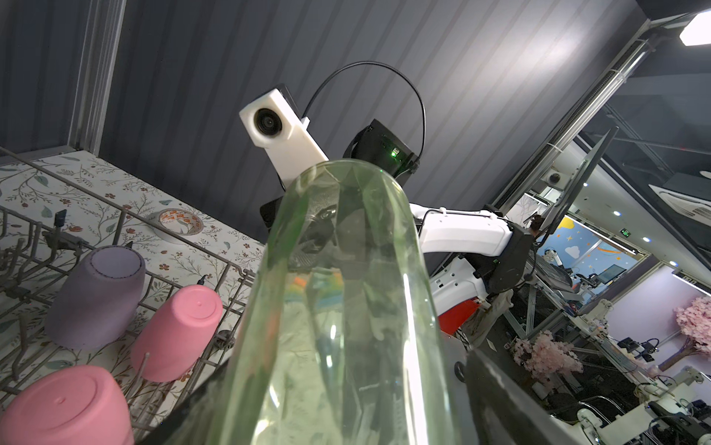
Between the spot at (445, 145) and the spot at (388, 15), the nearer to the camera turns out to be the spot at (388, 15).
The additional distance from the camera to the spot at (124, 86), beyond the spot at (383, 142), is 31.7 cm.
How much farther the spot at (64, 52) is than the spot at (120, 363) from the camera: 15.9 cm.
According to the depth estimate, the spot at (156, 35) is 54.8 cm from the camera.
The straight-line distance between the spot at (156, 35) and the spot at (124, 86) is 14.1 cm.
